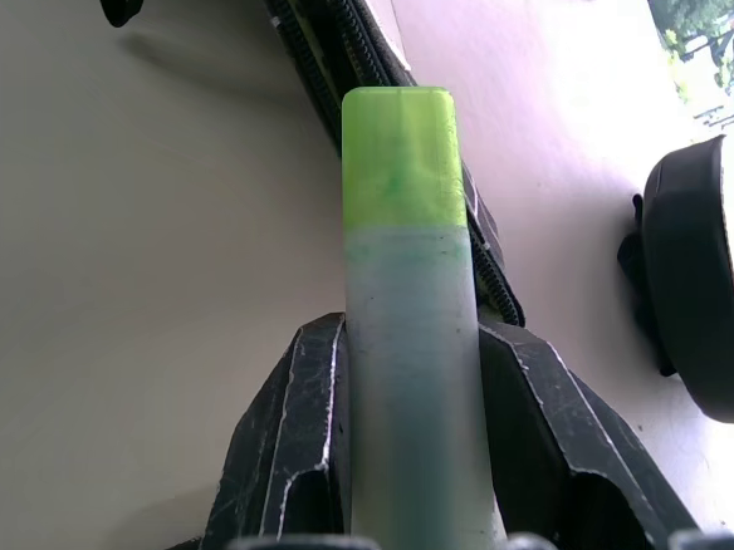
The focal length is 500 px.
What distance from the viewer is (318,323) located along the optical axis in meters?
0.087

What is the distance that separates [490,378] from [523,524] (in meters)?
0.022

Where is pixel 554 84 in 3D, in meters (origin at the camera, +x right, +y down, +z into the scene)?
(0.140, -0.142, 0.366)

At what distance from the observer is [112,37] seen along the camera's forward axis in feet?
0.520

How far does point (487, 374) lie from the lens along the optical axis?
0.082 m

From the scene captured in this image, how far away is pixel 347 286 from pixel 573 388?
41mm

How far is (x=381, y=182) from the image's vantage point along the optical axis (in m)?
0.091

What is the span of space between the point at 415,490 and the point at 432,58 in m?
0.255

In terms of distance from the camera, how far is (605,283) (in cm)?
33.4

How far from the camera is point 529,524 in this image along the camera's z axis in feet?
0.214

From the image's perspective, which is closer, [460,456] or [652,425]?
[460,456]

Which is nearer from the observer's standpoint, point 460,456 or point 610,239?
point 460,456

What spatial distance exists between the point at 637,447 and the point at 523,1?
0.393 metres

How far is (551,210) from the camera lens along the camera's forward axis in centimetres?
31.5

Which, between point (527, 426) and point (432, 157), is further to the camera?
point (432, 157)

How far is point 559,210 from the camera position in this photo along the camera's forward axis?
0.322 m

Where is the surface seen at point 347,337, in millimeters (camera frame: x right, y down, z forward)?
(-3, 11, 87)

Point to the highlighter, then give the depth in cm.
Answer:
[407, 314], 8.4 cm
